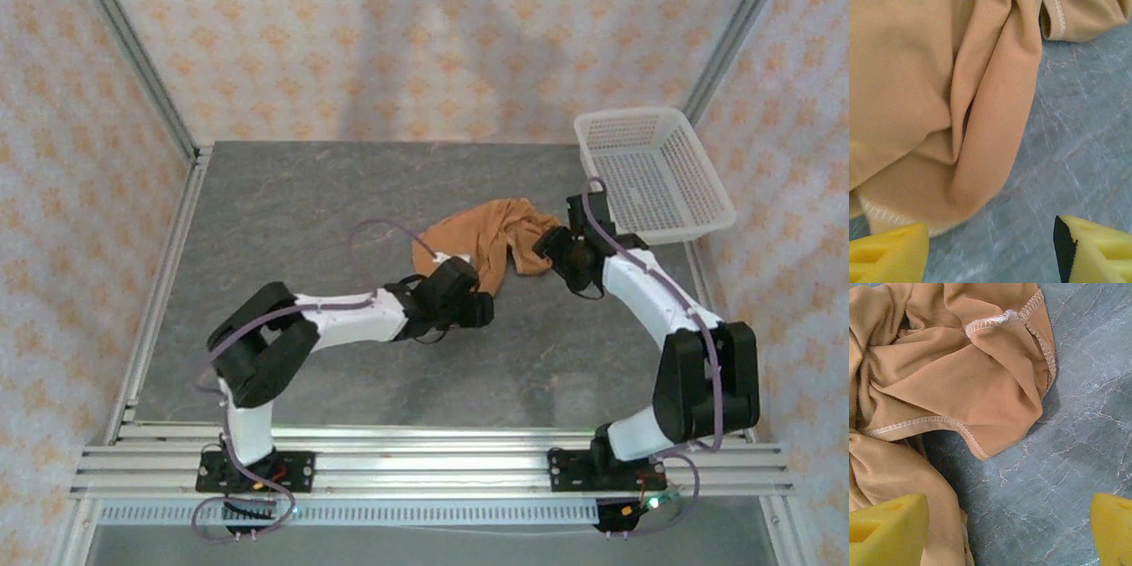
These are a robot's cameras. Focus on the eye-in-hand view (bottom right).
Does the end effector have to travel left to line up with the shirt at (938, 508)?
Yes.

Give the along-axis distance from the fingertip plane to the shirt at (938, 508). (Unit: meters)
Around 0.065 meters.

